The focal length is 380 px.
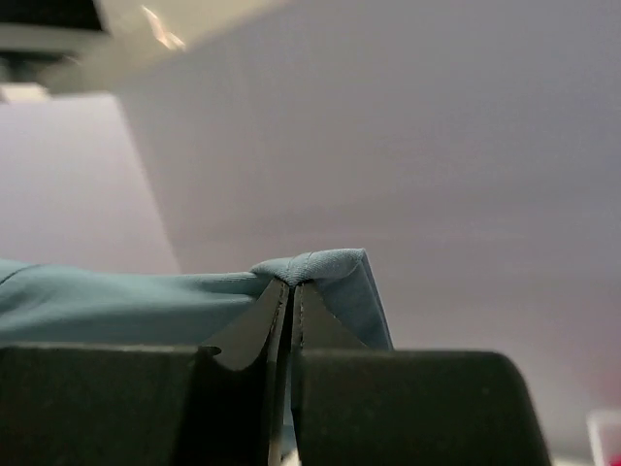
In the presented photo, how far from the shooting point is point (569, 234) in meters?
0.60

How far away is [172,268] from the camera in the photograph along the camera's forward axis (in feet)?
3.49

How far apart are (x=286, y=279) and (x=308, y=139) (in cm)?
64.0

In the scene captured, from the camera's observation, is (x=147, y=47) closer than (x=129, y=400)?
No

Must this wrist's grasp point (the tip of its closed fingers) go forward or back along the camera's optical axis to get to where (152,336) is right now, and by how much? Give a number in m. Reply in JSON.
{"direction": "forward", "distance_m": 0.026}

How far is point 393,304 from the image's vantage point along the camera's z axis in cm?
79.5

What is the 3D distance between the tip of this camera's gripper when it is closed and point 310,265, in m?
0.01

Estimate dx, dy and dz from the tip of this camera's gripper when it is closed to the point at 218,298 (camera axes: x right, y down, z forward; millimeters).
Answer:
(-34, 9, 16)

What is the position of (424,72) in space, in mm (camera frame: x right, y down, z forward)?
(181, -264, 600)

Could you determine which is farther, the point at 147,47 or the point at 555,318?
the point at 147,47

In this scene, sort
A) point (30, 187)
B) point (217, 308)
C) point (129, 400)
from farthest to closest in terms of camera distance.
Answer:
point (30, 187) → point (217, 308) → point (129, 400)

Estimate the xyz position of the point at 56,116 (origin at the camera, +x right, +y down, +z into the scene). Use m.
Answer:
(-0.586, -0.283, 0.866)

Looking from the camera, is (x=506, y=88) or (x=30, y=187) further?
(x=30, y=187)

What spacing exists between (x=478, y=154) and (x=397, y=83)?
6.96 inches

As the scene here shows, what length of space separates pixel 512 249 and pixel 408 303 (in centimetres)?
22.5

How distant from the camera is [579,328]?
65.0 centimetres

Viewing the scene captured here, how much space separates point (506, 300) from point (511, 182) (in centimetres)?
22.0

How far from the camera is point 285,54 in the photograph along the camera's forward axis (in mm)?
695

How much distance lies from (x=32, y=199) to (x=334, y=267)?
93.5 centimetres

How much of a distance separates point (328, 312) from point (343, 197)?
2.174 feet

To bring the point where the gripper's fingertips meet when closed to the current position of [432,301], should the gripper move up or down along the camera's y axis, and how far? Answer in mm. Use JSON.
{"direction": "down", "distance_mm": 107}

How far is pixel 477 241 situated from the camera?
0.67m

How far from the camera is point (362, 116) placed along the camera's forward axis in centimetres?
67.3

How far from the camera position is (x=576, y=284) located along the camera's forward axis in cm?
62.4

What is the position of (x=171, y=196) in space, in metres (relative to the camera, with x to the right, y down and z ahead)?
(-0.359, -0.109, 0.976)

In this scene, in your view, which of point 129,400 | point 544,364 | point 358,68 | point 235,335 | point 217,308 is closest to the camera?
point 129,400

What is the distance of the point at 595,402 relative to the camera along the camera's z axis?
2.261 feet
